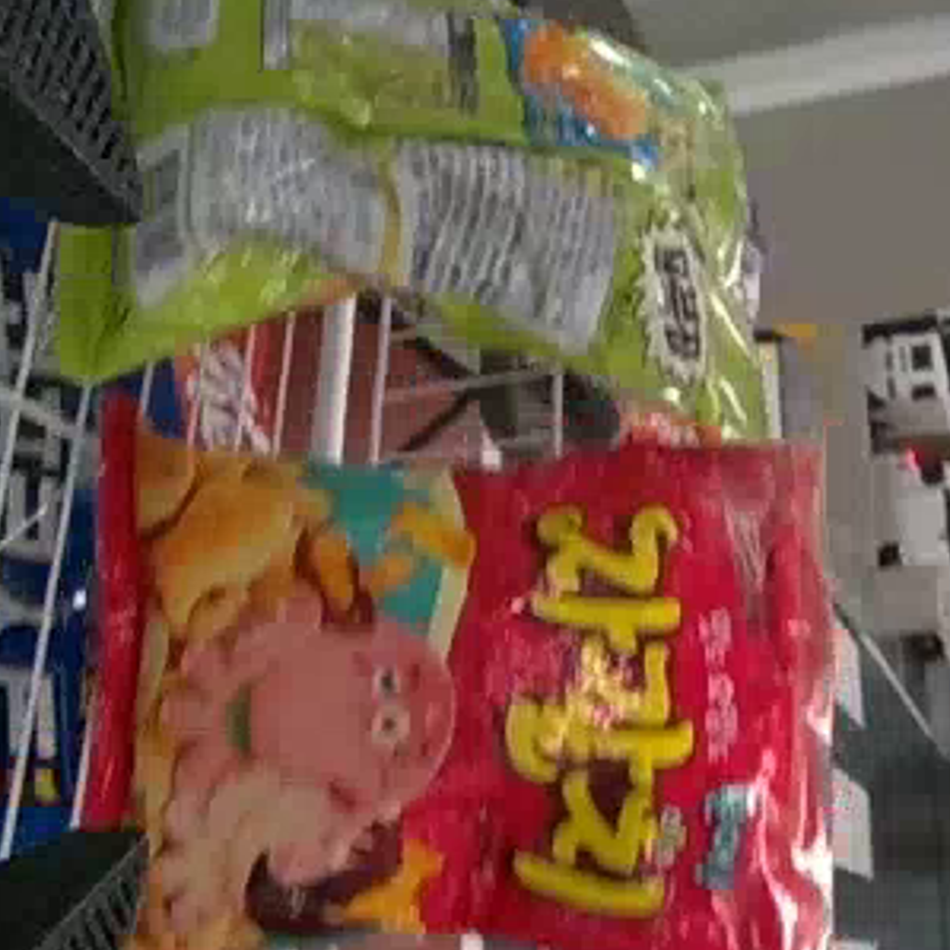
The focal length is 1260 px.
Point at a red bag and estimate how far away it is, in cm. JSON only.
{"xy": [516, 703], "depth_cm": 33.8}
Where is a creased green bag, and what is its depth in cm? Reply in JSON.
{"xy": [481, 160], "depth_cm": 36.1}
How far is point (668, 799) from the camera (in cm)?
34.4
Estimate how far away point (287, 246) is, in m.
0.345
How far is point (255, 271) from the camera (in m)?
0.347
